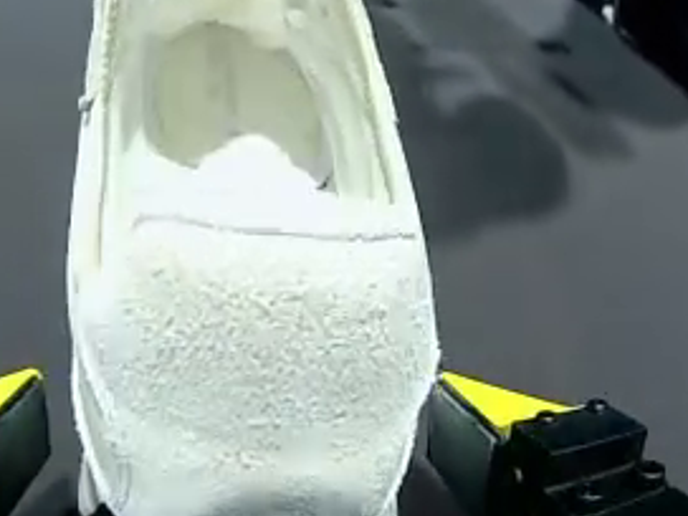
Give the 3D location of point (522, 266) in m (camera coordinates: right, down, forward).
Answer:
(0.078, 0.005, 0.226)

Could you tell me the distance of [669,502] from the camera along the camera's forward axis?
0.059m

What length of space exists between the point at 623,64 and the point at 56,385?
449 mm

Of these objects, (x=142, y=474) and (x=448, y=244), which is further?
(x=448, y=244)

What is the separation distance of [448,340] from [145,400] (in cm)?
13.7

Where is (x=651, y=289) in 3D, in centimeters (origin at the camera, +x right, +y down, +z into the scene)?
(14.7, 1.9, 22.6)

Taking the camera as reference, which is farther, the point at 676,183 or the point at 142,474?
the point at 676,183

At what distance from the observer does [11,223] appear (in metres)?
0.201

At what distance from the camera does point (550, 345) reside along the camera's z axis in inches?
7.91

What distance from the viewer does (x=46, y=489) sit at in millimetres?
138

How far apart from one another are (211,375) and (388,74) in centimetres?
27.4

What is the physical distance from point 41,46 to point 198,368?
32.6 cm

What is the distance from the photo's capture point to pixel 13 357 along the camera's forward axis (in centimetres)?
16.3

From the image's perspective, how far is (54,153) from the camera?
234 mm

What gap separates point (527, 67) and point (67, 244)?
317 mm

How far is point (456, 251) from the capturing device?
0.227 m

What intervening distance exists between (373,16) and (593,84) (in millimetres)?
174

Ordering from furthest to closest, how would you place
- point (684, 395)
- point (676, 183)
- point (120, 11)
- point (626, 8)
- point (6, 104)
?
point (626, 8)
point (676, 183)
point (6, 104)
point (684, 395)
point (120, 11)

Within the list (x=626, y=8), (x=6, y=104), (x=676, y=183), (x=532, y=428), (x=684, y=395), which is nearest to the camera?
(x=532, y=428)

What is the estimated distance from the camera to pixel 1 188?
0.214 m

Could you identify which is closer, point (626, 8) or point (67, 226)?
point (67, 226)

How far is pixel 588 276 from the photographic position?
0.227m

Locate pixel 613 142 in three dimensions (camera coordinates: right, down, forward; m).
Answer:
(0.172, -0.066, 0.301)
